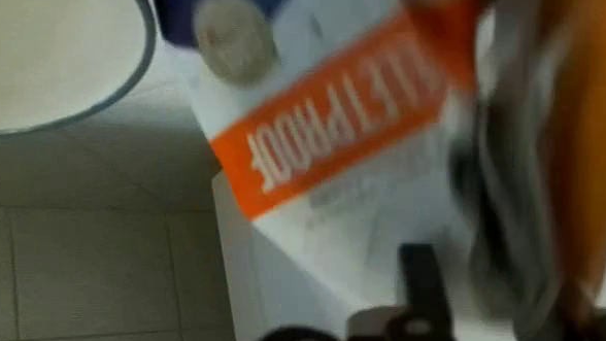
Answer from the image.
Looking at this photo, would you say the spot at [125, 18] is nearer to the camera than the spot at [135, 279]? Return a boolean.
true
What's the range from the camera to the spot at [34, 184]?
50.4 cm
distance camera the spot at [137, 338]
53.0 cm
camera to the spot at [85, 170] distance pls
49.8 cm
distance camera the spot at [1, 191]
50.5 cm
